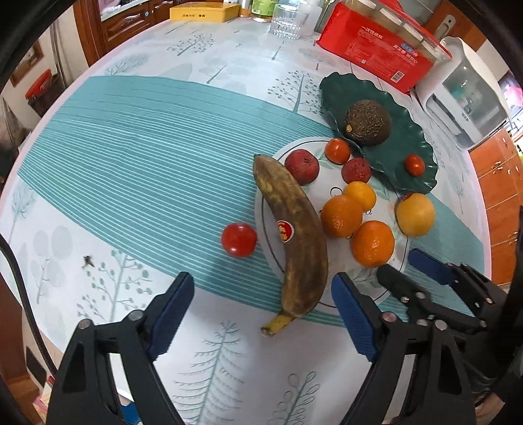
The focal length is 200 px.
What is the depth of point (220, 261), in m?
0.16
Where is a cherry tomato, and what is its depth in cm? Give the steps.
Location: (238, 236)
Opposite edges: (221, 240), (257, 240)
Apparent span = 257 - 221 = 36 px
True span ≈ 2.7 cm
Depth = focal length · true span / apparent span = 200 · 2.7 / 36 = 15.0 cm
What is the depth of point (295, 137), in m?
0.22
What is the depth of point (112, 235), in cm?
14.9
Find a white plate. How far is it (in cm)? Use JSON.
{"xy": [329, 185], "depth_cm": 20.7}
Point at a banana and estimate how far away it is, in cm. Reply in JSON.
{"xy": [302, 235], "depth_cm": 14.8}
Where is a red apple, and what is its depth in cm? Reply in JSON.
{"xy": [302, 164], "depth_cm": 17.6}
